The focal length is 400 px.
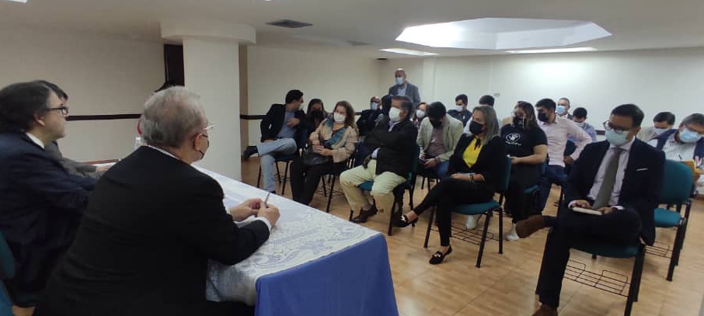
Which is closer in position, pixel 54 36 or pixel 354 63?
pixel 54 36

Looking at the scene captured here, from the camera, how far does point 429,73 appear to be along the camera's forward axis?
9.07 meters

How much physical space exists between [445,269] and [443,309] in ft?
1.95

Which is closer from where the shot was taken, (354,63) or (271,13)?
(271,13)

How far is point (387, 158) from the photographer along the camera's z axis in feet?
12.2

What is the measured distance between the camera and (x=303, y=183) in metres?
4.50

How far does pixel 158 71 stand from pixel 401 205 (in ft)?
17.1

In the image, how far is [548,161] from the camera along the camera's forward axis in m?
4.34

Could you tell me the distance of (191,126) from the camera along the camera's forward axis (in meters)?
1.34

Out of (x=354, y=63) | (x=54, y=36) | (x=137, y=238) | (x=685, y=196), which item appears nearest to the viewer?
(x=137, y=238)

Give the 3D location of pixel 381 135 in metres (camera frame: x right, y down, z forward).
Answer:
(0.28, -0.22, 3.89)

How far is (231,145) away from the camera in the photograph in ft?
16.8

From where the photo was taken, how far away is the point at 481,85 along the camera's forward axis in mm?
8333

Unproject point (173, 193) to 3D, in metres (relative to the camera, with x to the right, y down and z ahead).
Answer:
(-0.52, 0.10, 1.17)

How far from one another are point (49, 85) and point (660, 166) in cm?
338

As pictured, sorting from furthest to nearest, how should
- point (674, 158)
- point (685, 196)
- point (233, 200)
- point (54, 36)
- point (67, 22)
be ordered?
1. point (54, 36)
2. point (67, 22)
3. point (674, 158)
4. point (685, 196)
5. point (233, 200)

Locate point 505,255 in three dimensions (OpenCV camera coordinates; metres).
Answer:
(1.29, 0.82, 3.34)

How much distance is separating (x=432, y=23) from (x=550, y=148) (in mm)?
1880

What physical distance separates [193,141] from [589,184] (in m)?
2.43

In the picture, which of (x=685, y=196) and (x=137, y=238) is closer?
(x=137, y=238)

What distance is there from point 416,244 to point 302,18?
2.61 meters

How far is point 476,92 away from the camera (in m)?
8.42

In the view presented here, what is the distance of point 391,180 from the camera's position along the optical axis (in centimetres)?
362
